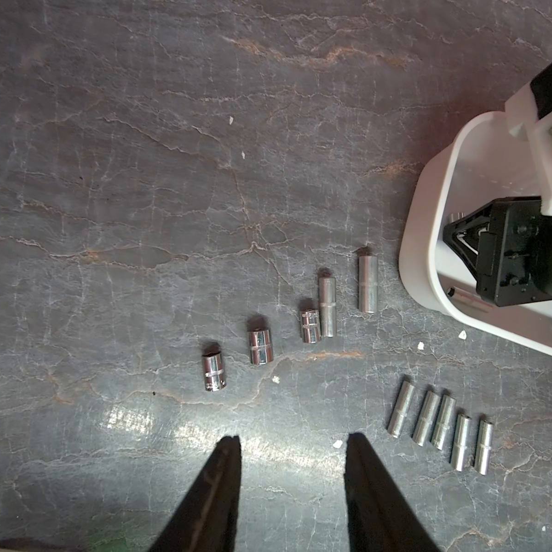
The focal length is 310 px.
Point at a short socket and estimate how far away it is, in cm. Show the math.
Location: (260, 336)
Opposite edges: (259, 330), (262, 364)
Size in pixels = sqrt((262 - 259)**2 + (364 - 330)**2) = 34 px
Real size ~ 2.6 cm
Depth = focal length * real size / size in pixels = 310 * 2.6 / 34 = 23.7 cm
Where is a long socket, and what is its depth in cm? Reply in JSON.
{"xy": [394, 428], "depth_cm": 28.1}
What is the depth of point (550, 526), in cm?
32.9
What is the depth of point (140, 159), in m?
0.247
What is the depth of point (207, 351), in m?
0.254
